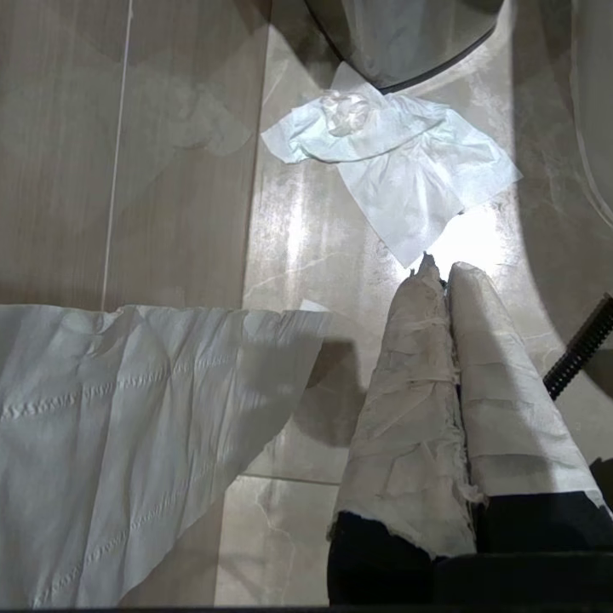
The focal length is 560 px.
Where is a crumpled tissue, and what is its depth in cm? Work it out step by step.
Location: (391, 163)
Edge pixels: (322, 96), (460, 212)
Span in the image = sqrt((460 - 322)^2 + (212 - 96)^2) = 180 px
True span ≈ 19.8 cm
Depth = focal length * true span / span in the image = 560 * 19.8 / 180 = 61.6 cm
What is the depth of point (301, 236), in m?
0.625
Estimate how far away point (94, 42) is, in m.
0.302
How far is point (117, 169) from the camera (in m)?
0.340
